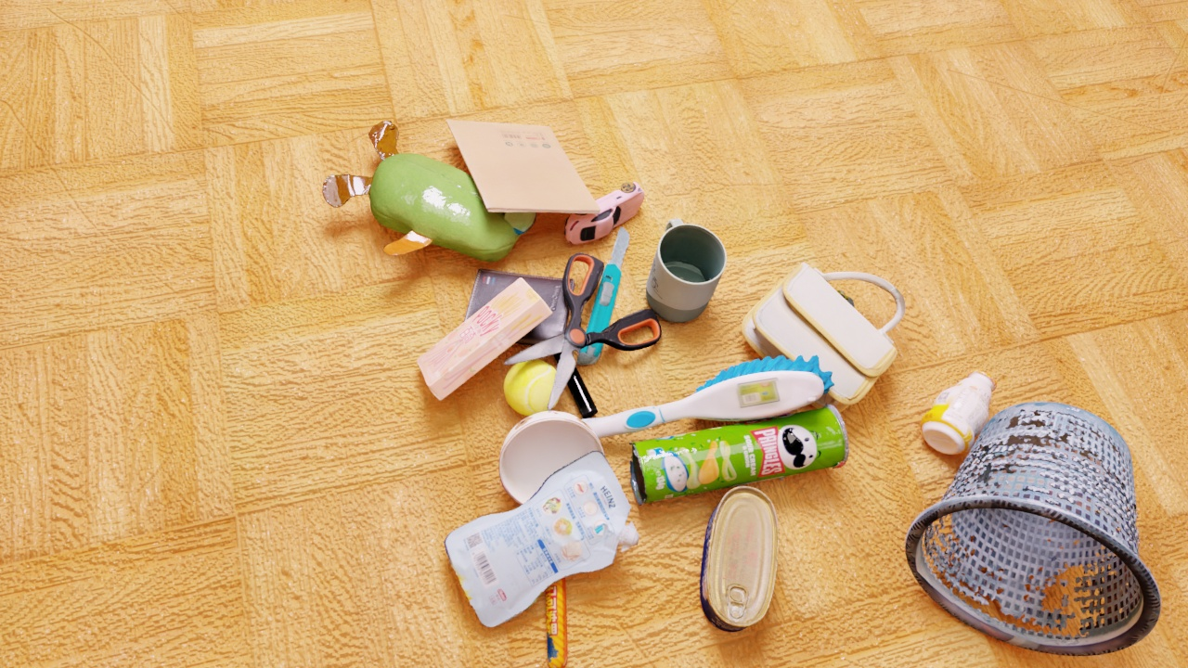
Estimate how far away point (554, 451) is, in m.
0.89
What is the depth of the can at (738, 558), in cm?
90.7
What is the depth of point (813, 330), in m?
0.98
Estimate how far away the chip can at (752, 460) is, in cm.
94.3
